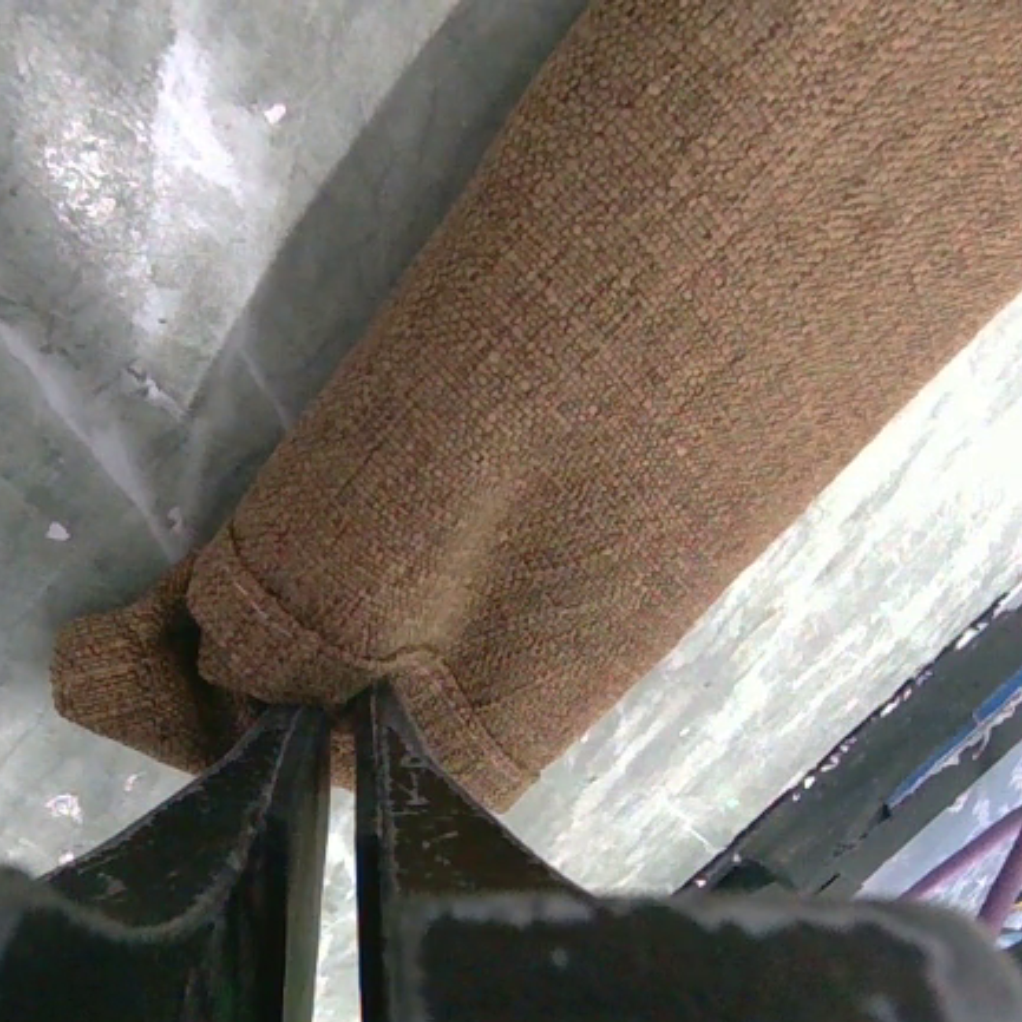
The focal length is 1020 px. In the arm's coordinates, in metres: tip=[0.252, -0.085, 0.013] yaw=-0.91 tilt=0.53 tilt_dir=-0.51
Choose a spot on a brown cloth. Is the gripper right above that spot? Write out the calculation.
Brown cloth: at (787, 178)
Spot straight below the gripper: (317, 655)
Error right in the picture: about 0.043 m
Error up in the picture: about 0.074 m
Picture right, in the arm's axes = (cos(yaw), sin(yaw)) = (cos(-0.91), sin(-0.91)) = (0.614, -0.790)
Picture up, in the arm's axes = (-sin(yaw), cos(yaw)) = (0.790, 0.614)
Move = error right * picture right + error up * picture up = 0.043 * (0.614, -0.790) + 0.074 * (0.790, 0.614) = (0.085, 0.011) m
Target = tip + move = (0.252, -0.085) + (0.085, 0.011) = (0.337, -0.074) m
Distance to move = sqrt(0.085^2 + 0.011^2) = 0.086 m
Lined up (within 0.02 m)? 0.086 >= 0.02, so no
